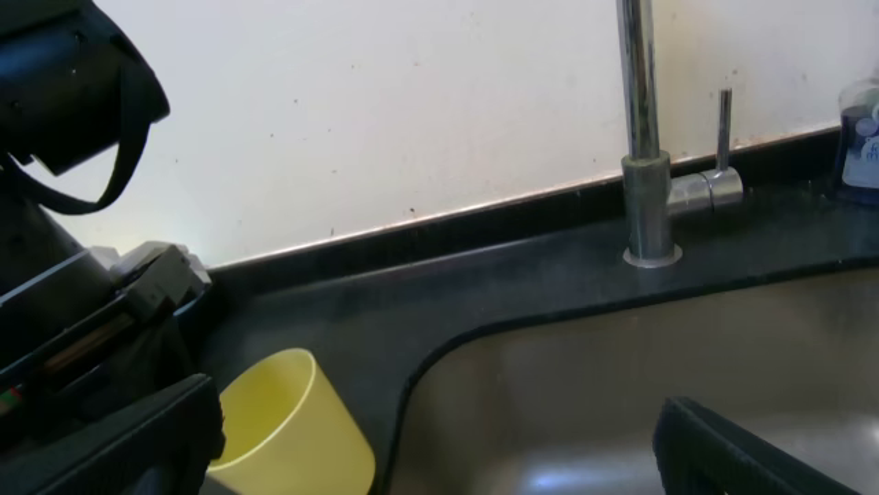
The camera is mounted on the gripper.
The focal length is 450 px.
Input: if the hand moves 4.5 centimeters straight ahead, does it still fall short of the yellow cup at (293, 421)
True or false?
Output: True
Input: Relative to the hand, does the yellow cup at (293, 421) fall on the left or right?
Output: Left
